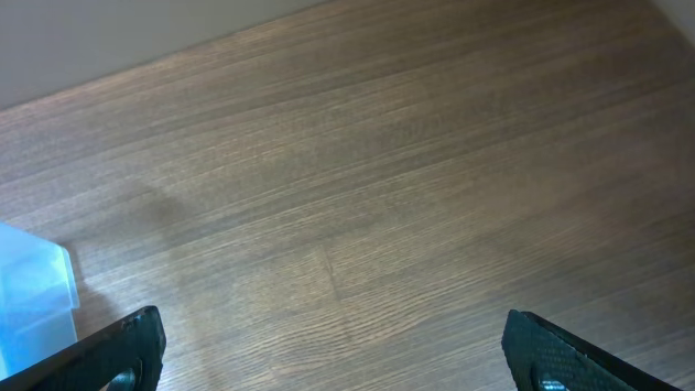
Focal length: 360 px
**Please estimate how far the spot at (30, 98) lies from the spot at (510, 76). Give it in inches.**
Around 22.1 inches, point to point.

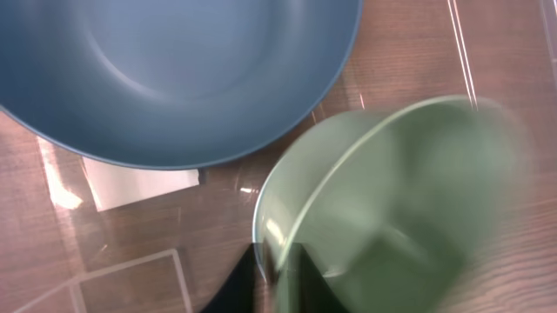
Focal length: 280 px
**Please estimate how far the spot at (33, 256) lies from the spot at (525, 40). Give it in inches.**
Around 18.0 inches, point to point.

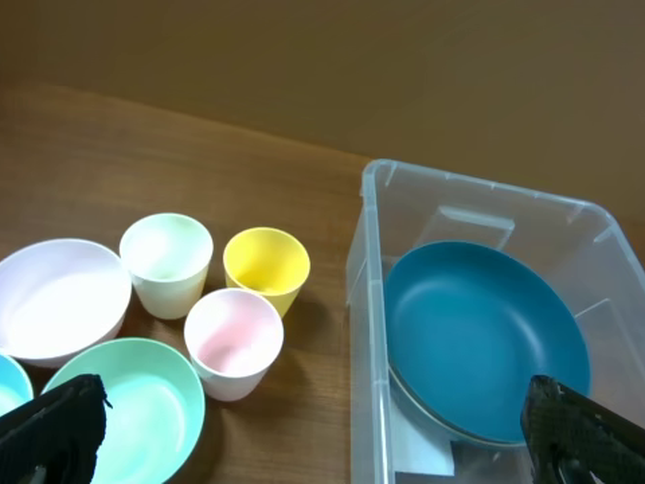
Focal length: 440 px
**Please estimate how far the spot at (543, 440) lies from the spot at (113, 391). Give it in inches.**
Around 14.4 inches, point to point.

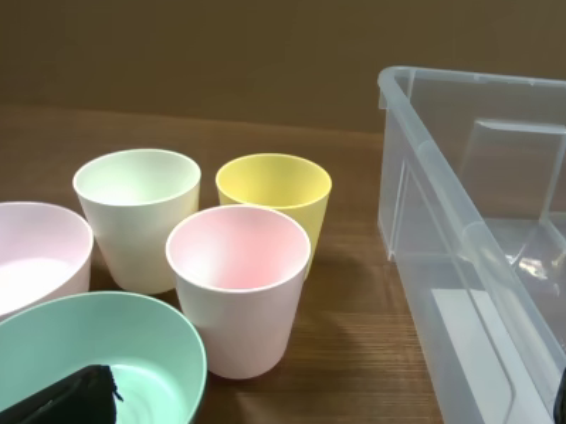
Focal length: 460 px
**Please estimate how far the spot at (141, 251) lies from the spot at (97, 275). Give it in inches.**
Around 2.6 inches, point to point.

